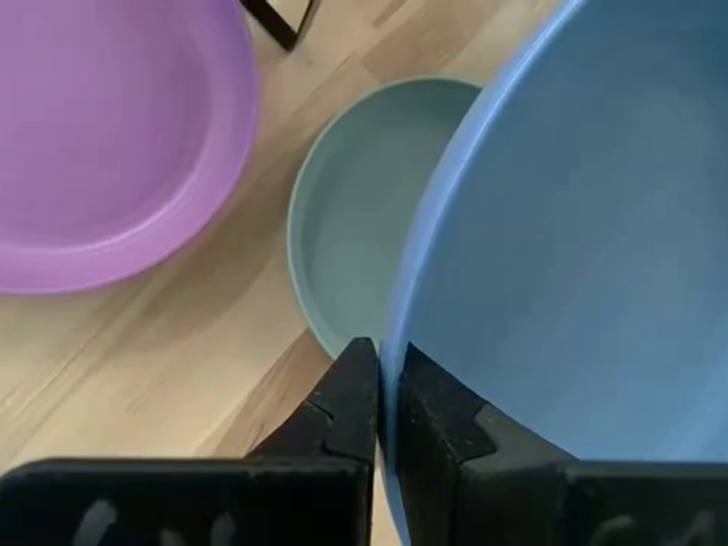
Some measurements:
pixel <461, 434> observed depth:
0.066 m
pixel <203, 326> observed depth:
0.255 m
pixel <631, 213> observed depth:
0.137 m
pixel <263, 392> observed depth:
0.265 m
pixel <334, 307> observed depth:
0.276 m
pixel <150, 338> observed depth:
0.245 m
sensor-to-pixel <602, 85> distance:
0.113 m
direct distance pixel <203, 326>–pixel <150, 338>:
0.027 m
